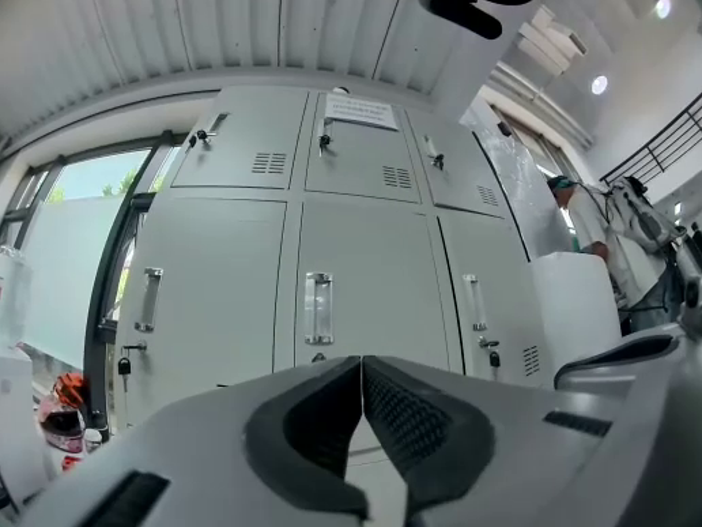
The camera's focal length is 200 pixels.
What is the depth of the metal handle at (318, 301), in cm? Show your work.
Real span: about 11.0 cm
Edges: (318, 273), (318, 345)
Apparent span = 345 - 273 = 72 px
Distance from the camera = focal length * real span / apparent span = 200 * 11.0 / 72 = 30.6 cm
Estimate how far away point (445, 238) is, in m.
0.42
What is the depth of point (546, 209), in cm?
65.9
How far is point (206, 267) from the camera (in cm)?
28.9
